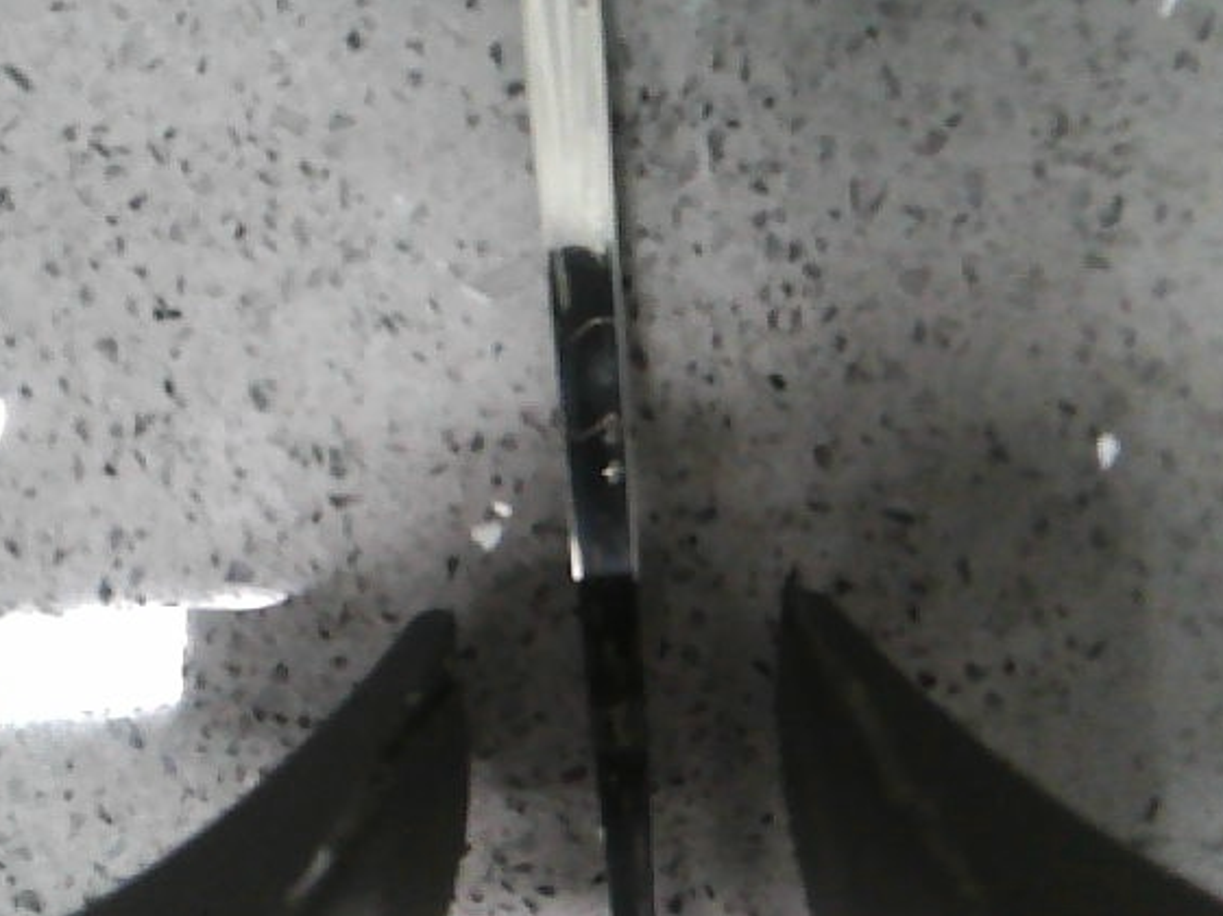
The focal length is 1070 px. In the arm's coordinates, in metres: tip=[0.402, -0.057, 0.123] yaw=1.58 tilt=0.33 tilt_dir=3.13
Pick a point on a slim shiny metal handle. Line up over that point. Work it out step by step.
Slim shiny metal handle: pixel (580, 328)
Where the gripper would land: (628, 668)
Error right in the image ≈ -0.005 m
Error up in the image ≈ 0.038 m
Image right, in the arm's axes = (cos(yaw), sin(yaw)) = (cos(1.58), sin(1.58)) = (-0.009, 1.000)
Image up, in the arm's axes = (-sin(yaw), cos(yaw)) = (-1.000, -0.009)
Move = error right × image right + error up × image up = -0.005 × (-0.009, 1.000) + 0.038 × (-1.000, -0.009) = (-0.038, -0.005) m
New position = tip + move = (0.402, -0.057) + (-0.038, -0.005) = (0.364, -0.062) m
Distance to move = √((-0.038)² + (-0.005)²) = 0.038 m
Lined up to begin with (within 0.02 m)? 0.038 ≥ 0.02, so no
